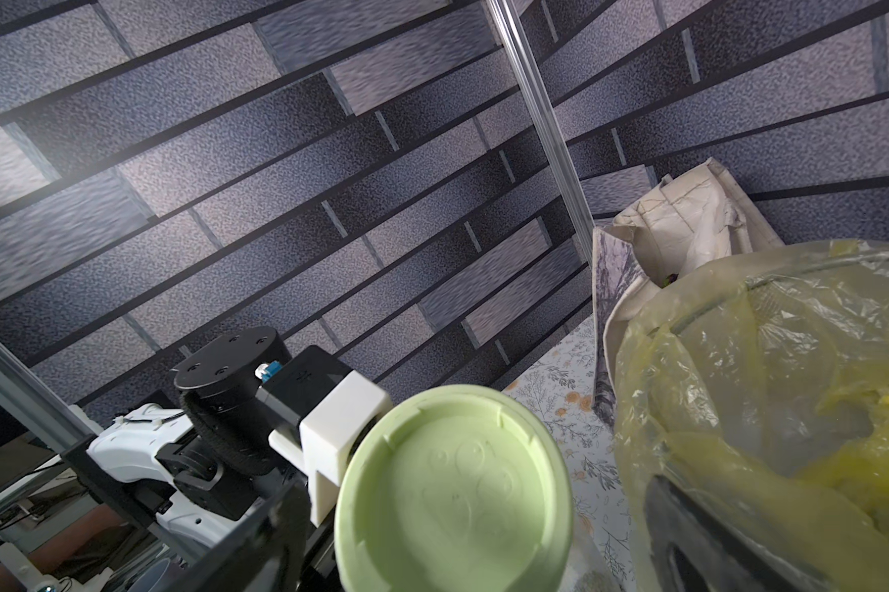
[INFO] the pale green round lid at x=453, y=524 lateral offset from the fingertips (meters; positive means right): -0.007
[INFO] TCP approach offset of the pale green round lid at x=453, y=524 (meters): 0.005
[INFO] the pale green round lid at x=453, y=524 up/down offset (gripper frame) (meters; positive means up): -0.020
